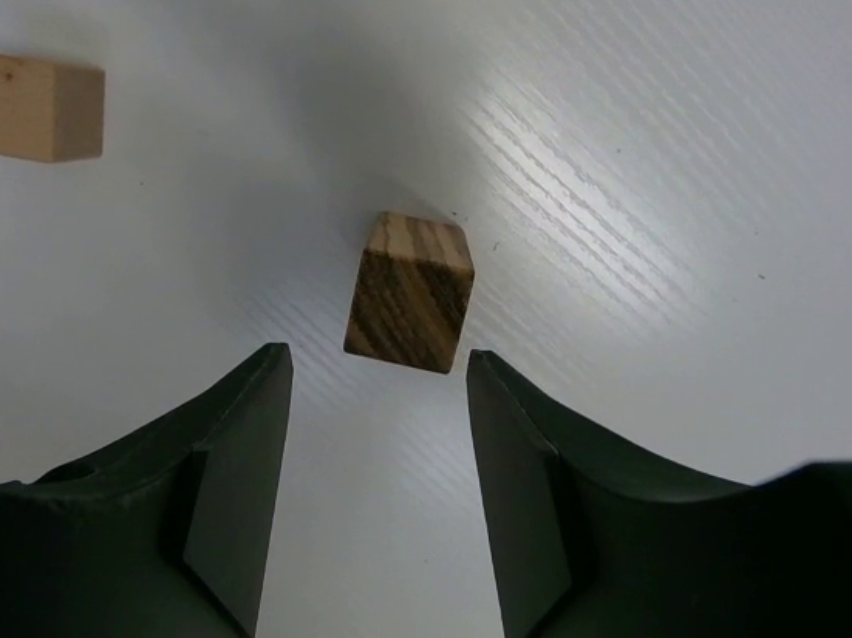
Which of the darker-grained wood block @ [416, 268] or the cube @ [28, 108] would a right-to-left scan of the image pass over first?
A. the cube
B. the darker-grained wood block
B
Suppose a gust pushed the cube @ [28, 108] rightward in the camera's view. Would that bring it nearer to the darker-grained wood block @ [416, 268] side to side?
A. no
B. yes
B
